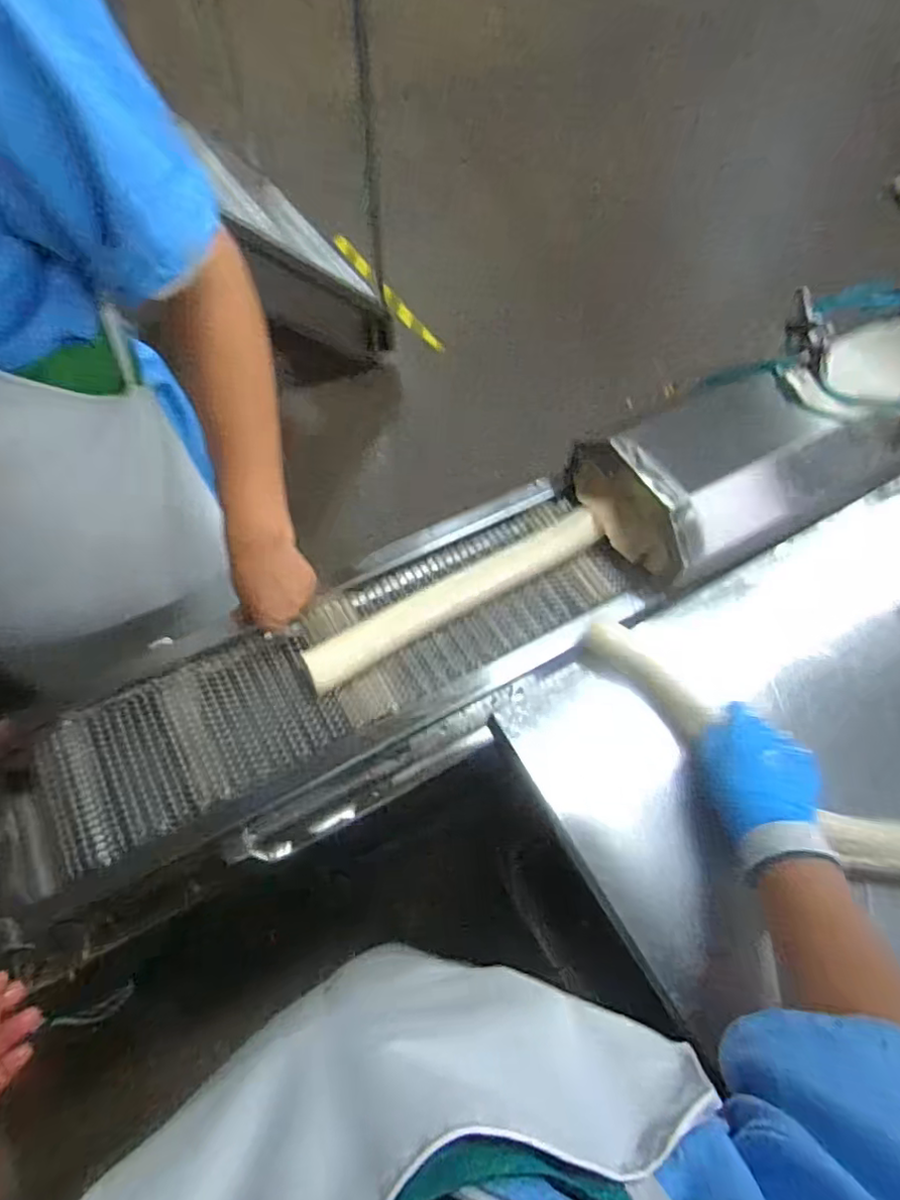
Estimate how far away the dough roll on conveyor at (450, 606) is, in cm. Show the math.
Edges: (308, 676), (597, 521)
True size ≈ 36.1 cm
Size in the image = √((597 - 308)² + (676 - 521)²) = 328 px
Focal length ≈ 620 px
Distance = focal length × true size / size in the image = 620 × 36.1 / 328 = 68.2 cm
